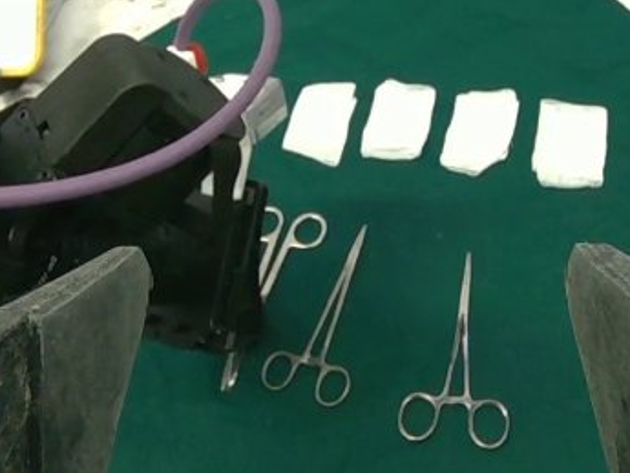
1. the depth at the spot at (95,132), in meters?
0.282
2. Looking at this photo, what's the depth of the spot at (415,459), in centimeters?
43.0
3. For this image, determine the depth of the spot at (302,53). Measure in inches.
24.1
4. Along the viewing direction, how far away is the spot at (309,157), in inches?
21.9
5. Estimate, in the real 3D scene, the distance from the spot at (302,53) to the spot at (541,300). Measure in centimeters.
29.8
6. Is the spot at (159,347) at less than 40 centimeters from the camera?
no
